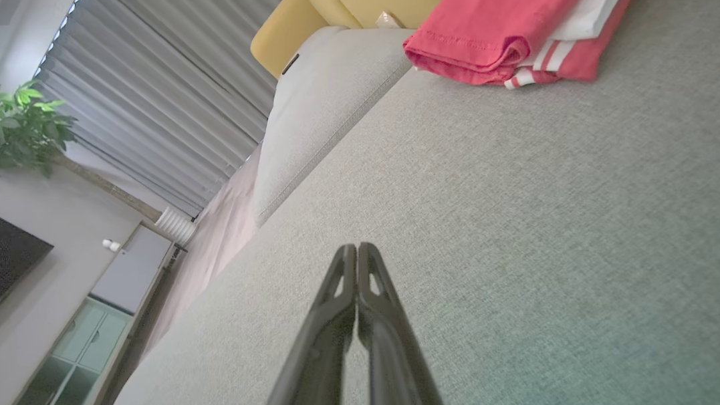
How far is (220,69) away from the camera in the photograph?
11.367 ft

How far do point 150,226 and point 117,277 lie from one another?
74.3cm

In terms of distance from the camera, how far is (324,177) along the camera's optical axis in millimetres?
391

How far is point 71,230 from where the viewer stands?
2691 millimetres

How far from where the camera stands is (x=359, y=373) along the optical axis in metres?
0.17

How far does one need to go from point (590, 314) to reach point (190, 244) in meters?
3.56

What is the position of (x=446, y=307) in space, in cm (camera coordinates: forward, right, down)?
(16.8, 4.5, 5.4)

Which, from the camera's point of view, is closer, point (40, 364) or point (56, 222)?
point (40, 364)

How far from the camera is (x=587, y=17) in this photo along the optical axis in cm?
18.4

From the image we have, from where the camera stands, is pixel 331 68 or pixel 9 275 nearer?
pixel 331 68

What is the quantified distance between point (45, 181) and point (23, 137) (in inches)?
16.93

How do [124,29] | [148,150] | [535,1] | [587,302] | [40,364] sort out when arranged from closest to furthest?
[587,302], [535,1], [40,364], [124,29], [148,150]

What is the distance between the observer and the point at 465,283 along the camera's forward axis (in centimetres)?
16.9

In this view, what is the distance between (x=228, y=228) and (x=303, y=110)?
1.81 meters

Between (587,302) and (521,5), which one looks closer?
(587,302)

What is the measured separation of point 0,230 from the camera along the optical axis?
2.15 meters

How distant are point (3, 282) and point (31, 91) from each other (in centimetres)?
169.7

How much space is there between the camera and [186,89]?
137.12 inches

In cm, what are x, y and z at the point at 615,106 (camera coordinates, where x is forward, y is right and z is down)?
(17.0, 13.0, -4.9)

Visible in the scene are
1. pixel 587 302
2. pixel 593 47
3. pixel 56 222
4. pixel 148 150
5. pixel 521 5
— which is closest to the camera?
pixel 587 302

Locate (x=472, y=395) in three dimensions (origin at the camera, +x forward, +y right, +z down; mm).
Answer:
(137, 49, 84)

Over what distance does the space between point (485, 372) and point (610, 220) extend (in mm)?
85

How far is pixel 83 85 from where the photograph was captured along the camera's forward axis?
3275mm
